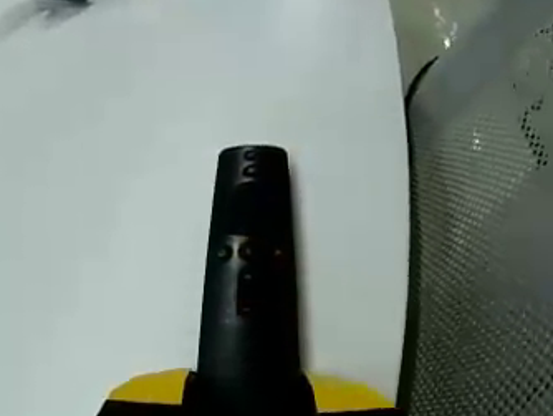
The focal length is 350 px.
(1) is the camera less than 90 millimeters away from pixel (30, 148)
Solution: No
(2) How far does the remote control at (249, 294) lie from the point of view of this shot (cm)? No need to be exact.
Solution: 12
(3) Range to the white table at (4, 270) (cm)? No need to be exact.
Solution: 15
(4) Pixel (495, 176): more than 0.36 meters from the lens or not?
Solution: No
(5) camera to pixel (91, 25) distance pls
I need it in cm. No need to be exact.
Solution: 35
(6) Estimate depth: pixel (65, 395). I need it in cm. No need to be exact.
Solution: 12
